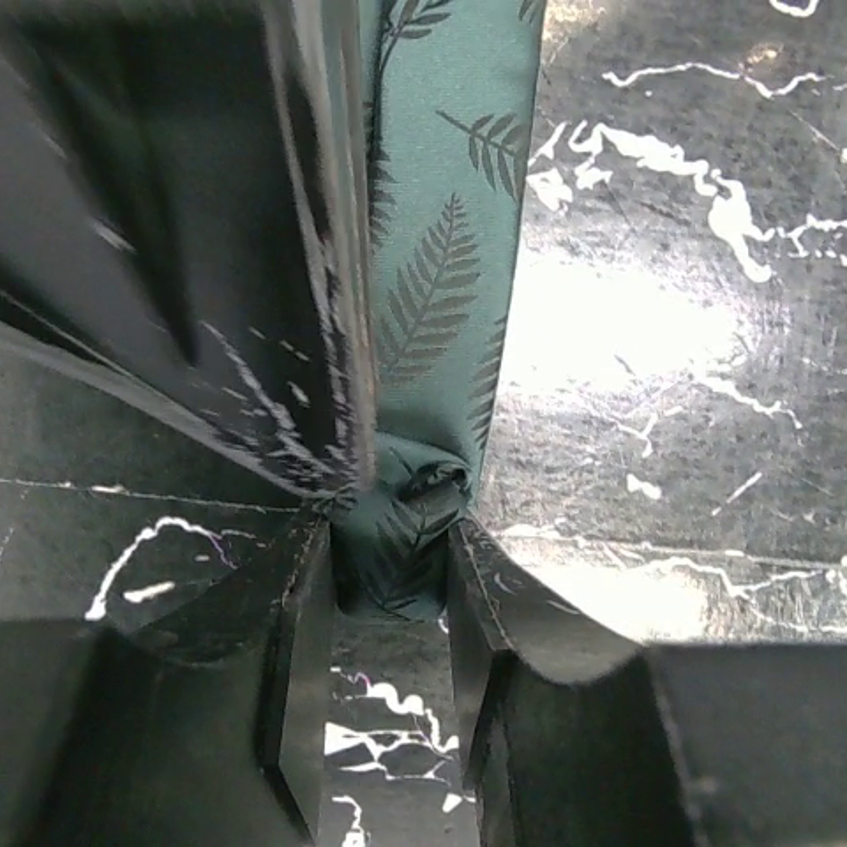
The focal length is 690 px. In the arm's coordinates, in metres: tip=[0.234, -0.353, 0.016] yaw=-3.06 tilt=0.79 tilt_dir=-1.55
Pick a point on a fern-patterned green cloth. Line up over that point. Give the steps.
Fern-patterned green cloth: pixel (450, 62)
Where the gripper would land: (396, 519)
Gap right in the image ≈ 0.010 m
Gap up in the image ≈ 0.094 m
Image right, in the arm's axes = (cos(yaw), sin(yaw)) = (cos(-3.06), sin(-3.06)) = (-0.997, -0.082)
Image up, in the arm's axes = (-sin(yaw), cos(yaw)) = (0.082, -0.997)
Move = gap right × image right + gap up × image up = 0.010 × (-0.997, -0.082) + 0.094 × (0.082, -0.997) = (-0.002, -0.095) m
Goal = tip + move = (0.234, -0.353) + (-0.002, -0.095) = (0.232, -0.448) m
Distance to move = √((-0.002)² + (-0.095)²) = 0.095 m
Lined up before moving (within 0.02 m)? 0.095 ≥ 0.02, so no
